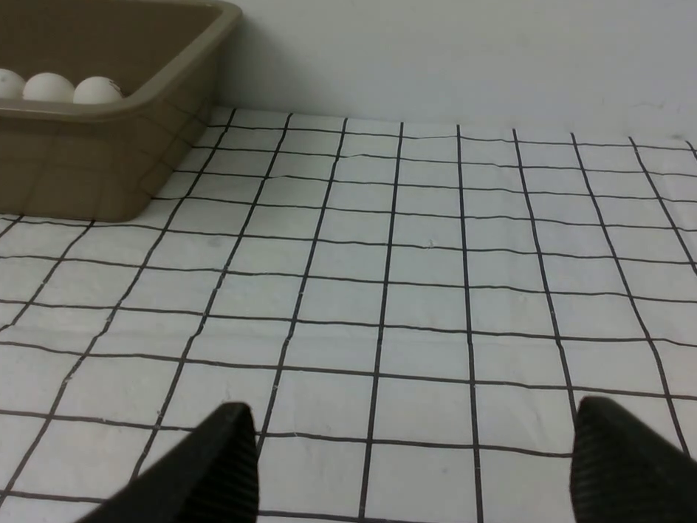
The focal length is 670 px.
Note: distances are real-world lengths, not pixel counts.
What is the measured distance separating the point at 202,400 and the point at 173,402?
1.3 centimetres

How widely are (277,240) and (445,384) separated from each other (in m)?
0.160

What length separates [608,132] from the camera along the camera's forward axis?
0.557 metres

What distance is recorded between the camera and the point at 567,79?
0.538 metres

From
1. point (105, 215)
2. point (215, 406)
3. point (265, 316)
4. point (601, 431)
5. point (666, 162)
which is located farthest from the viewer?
point (666, 162)

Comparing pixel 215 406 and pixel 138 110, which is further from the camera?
pixel 138 110

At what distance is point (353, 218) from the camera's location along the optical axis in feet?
1.482

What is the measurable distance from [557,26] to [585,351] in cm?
29.1

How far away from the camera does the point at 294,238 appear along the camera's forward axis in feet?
1.419

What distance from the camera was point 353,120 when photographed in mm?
585

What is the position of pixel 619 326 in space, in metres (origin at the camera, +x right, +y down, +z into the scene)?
(0.148, 0.036, 0.357)

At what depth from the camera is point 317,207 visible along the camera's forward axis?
0.465 meters

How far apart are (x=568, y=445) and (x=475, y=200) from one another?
221mm

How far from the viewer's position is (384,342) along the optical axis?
0.349 m

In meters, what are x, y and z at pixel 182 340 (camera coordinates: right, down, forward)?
(-0.085, 0.041, 0.352)

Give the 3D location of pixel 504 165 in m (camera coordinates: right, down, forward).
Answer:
(0.121, -0.075, 0.516)

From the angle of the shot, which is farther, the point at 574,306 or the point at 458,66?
the point at 458,66

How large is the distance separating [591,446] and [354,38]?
49.1cm

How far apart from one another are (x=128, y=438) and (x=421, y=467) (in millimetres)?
129

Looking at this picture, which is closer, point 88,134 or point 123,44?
point 88,134

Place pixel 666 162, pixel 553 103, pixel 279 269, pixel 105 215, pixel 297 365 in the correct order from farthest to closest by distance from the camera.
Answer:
pixel 553 103
pixel 666 162
pixel 105 215
pixel 279 269
pixel 297 365

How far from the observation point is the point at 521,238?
43.0 centimetres

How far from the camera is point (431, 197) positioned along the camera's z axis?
475mm
